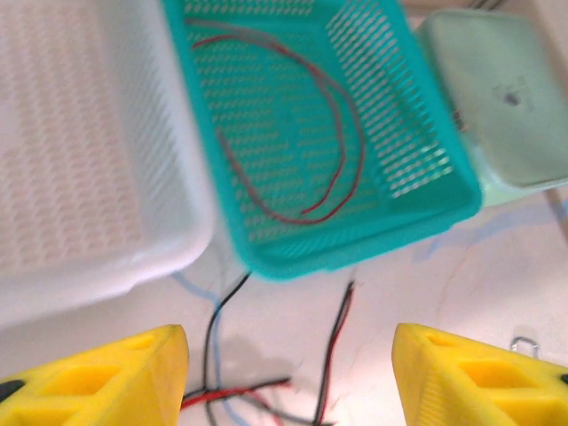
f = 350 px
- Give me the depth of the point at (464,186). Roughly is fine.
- 35 centimeters
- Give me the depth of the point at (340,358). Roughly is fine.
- 35 centimeters
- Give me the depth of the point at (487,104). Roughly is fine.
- 43 centimeters
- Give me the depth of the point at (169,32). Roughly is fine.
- 27 centimeters
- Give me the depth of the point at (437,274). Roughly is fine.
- 43 centimeters
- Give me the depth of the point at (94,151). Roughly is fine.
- 32 centimeters
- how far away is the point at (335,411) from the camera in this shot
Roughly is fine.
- 34 centimeters
